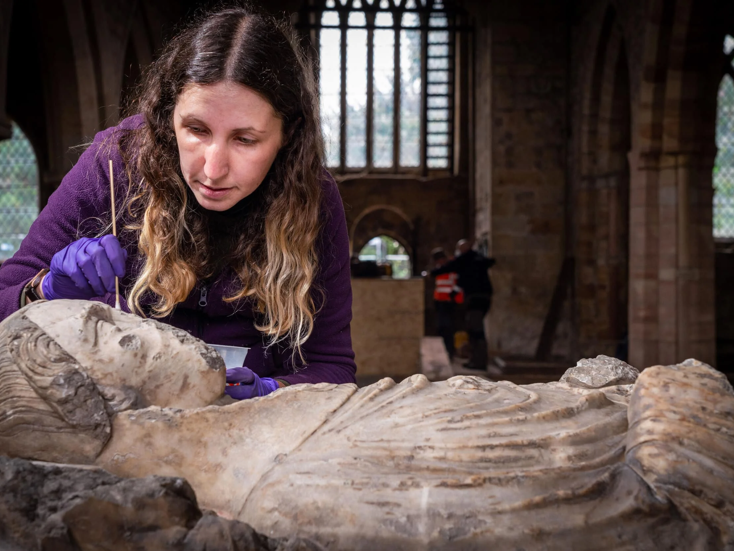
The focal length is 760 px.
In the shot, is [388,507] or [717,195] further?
[717,195]

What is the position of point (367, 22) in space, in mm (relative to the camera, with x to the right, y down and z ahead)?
(13, -5902, 17786)

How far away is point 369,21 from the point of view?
1779 cm

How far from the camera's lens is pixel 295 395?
5.62 feet

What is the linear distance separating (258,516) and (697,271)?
777 cm

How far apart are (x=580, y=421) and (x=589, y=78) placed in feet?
34.2

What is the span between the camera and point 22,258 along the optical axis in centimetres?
199

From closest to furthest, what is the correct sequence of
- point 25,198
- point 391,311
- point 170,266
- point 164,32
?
point 170,266 → point 164,32 → point 391,311 → point 25,198

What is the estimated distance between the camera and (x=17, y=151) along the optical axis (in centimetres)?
1380

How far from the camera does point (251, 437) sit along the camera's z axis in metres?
1.59

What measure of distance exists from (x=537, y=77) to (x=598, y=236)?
2960 millimetres

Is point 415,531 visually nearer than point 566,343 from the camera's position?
Yes

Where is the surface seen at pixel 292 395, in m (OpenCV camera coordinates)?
(-0.17, 0.27, 1.71)

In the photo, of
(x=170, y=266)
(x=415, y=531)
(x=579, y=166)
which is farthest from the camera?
(x=579, y=166)

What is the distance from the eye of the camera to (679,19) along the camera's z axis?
25.6 ft

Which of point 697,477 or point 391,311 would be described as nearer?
point 697,477

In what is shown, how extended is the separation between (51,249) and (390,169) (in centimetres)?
1647

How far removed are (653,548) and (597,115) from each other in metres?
10.8

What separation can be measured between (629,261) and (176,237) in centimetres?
882

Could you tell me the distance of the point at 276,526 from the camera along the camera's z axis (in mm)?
1378

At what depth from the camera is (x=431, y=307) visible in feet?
54.3

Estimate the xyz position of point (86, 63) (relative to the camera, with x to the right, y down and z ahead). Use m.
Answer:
(-2.65, -2.00, 7.12)

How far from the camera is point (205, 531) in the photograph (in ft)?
4.16
